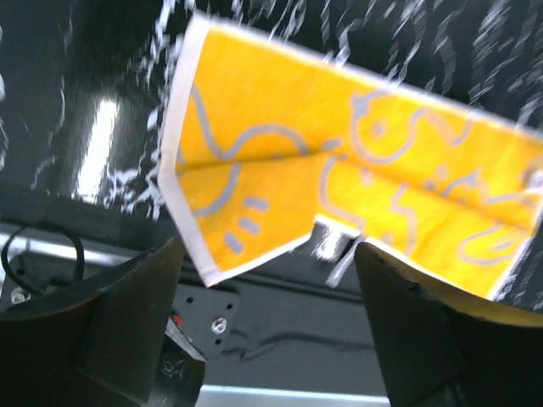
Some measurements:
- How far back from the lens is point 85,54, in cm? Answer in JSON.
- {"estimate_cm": 25.5}
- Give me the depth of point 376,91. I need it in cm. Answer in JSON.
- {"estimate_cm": 32.9}
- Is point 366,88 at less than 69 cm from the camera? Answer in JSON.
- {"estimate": true}
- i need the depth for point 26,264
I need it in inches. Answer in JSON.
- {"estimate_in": 10.8}
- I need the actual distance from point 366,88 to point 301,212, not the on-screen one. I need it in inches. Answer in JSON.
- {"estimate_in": 5.5}
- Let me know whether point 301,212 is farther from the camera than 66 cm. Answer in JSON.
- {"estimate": false}
